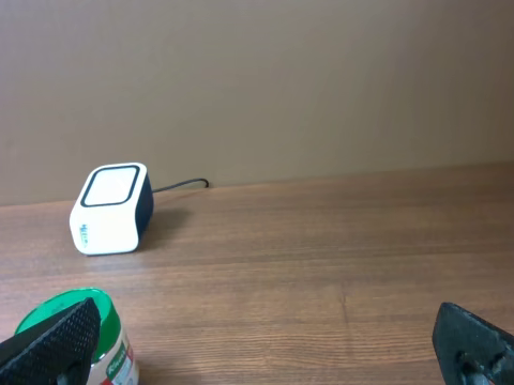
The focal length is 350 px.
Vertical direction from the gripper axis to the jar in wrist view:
Down
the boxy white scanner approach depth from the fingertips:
12.9in
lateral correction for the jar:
Left
